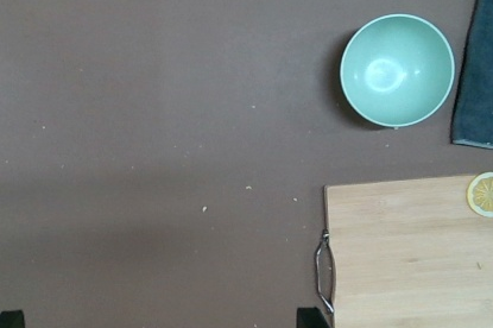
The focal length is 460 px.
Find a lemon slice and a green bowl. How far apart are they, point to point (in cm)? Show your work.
Lemon slice: pixel (490, 191), depth ≈ 58.7 cm
Green bowl: pixel (397, 64), depth ≈ 58.4 cm
Offset across the image ≈ 20.3 cm
Depth offset = 58.7 − 58.4 = 0.3 cm
Distance = √(offset across the image² + depth offset²) = √(20.3² + 0.3²) = 20.3 cm
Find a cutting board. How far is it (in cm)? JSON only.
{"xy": [429, 269], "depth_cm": 60.2}
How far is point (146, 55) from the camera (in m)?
0.62
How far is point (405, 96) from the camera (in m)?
0.58
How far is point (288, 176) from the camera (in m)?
0.62
